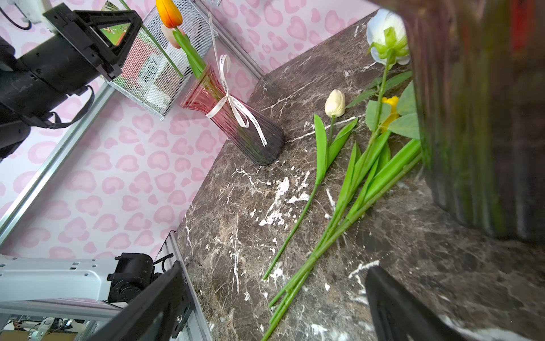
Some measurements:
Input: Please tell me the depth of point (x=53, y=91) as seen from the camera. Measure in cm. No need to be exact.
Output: It's 25 centimeters away.
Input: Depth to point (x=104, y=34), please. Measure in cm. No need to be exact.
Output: It's roughly 27 centimeters from the lens.
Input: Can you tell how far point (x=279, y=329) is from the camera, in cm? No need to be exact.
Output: I'd say 25 centimeters.
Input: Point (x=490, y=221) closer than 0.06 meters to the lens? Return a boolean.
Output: false
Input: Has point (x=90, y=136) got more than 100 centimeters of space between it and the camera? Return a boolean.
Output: false
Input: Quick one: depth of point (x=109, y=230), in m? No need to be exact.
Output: Maybe 0.65 meters.
